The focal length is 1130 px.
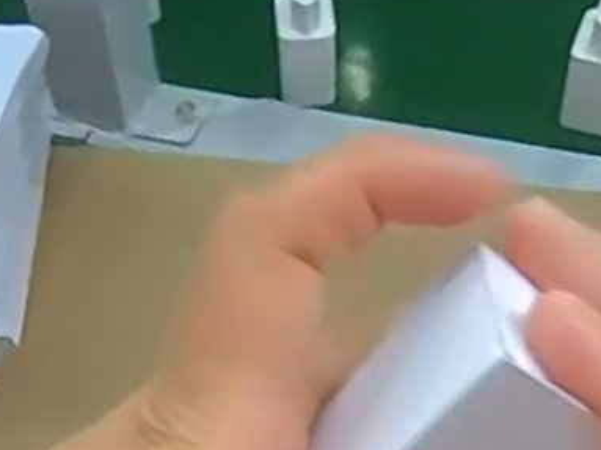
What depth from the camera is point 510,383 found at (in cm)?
14.8

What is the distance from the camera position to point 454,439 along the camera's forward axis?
15.1cm

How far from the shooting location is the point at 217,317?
0.531ft

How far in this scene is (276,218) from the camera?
161 millimetres

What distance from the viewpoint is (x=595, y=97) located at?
0.549 meters

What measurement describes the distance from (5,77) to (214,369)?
33.9 cm

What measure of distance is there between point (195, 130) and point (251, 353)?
395 mm

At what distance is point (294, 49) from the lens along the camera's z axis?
1.822 feet

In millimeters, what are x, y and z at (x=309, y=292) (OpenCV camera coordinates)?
(1, 10, 163)

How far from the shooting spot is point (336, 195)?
16.1 centimetres

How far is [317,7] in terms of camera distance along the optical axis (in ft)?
1.791

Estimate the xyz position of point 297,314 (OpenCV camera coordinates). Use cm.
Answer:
(0.0, 1.3, 16.2)

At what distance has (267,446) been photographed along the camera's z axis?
16.0cm

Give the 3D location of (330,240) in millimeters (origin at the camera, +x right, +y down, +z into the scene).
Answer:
(4, 2, 162)
